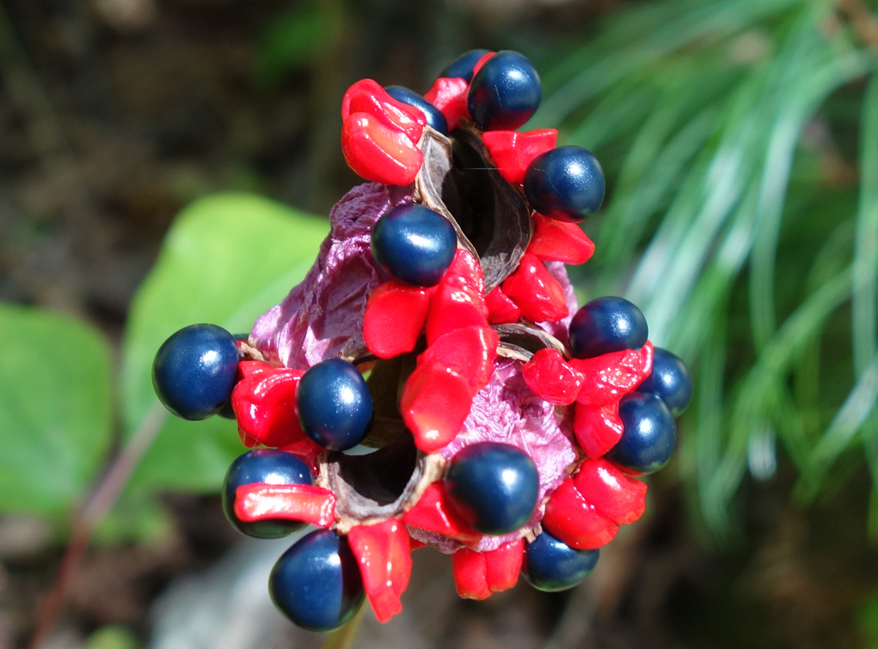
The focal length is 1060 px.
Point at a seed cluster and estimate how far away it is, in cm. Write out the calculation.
Location: (439, 362)
Endpoints: (377, 617), (518, 54)
Apparent size = √((518 − 377)² + (617 − 54)²) = 580 px
Real size ≈ 4.8 cm
Depth = focal length × real size ÷ apparent size = 1060 × 4.8 ÷ 580 = 8.8 cm
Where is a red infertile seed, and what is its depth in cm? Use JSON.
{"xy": [383, 563], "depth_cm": 8.0}
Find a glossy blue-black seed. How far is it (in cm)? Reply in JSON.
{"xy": [317, 582], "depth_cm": 8.1}
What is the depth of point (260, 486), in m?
0.08
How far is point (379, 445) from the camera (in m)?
0.09
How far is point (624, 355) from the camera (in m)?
0.09
